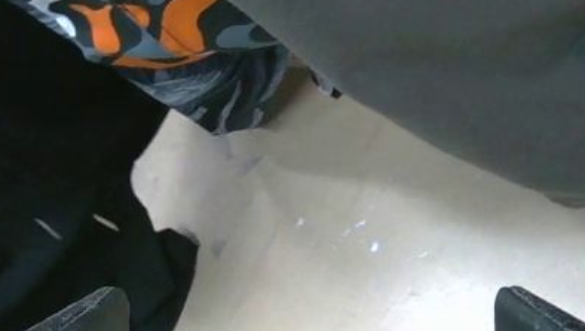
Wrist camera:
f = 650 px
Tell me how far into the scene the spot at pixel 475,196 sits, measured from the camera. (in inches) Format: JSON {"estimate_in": 15.4}
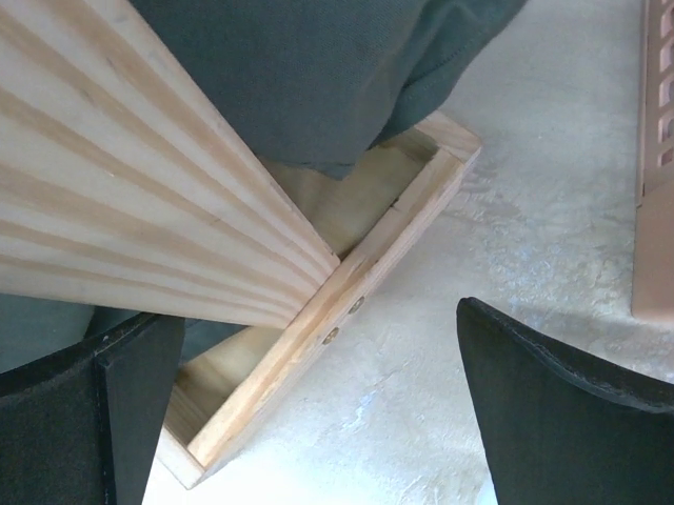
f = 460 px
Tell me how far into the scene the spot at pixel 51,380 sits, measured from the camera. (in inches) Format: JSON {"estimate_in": 3.1}
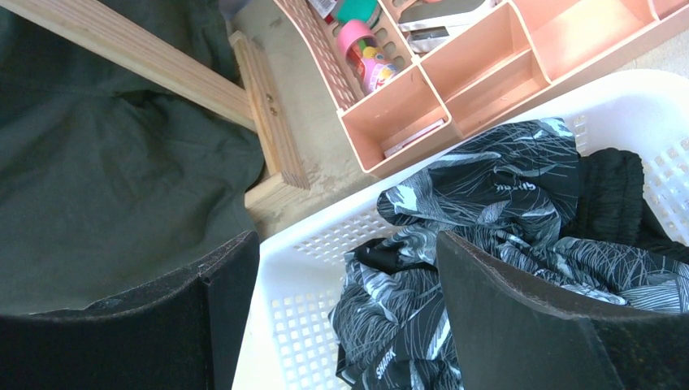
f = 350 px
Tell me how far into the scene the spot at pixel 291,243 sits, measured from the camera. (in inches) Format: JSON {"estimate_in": 12.3}
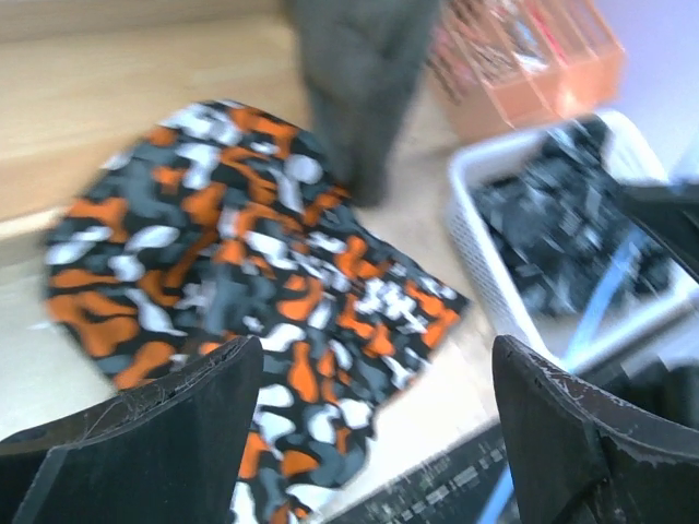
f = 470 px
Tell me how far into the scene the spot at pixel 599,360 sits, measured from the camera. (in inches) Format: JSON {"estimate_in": 24.1}
